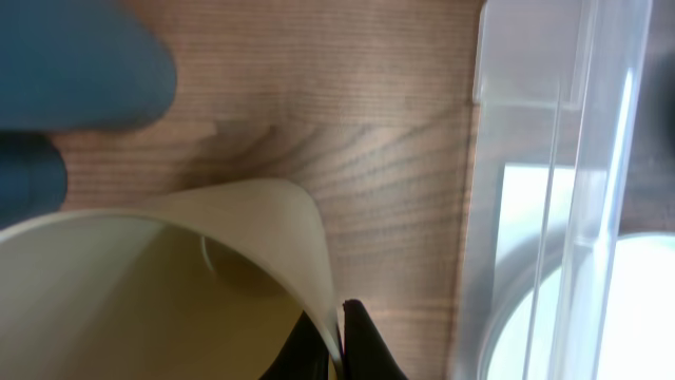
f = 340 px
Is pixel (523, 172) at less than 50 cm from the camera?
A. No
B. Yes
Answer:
B
